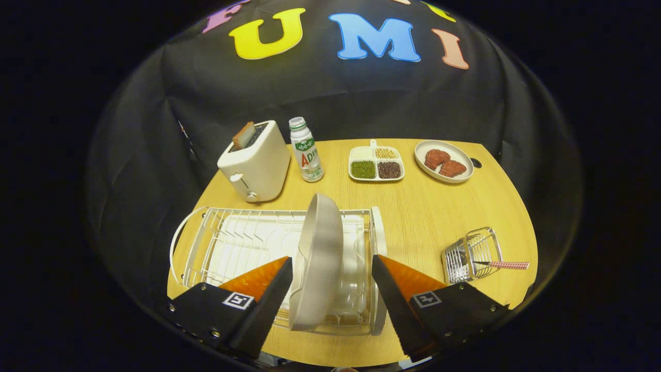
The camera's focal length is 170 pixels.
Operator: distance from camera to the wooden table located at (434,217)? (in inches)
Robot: 13.6 inches
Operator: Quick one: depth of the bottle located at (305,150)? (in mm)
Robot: 373 millimetres
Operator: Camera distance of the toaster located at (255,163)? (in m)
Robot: 0.334 metres
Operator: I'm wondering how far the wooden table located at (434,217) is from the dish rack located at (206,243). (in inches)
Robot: 23.7 inches
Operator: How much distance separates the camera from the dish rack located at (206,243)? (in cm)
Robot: 35.5 centimetres
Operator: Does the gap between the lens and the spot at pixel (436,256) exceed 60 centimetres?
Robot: nope
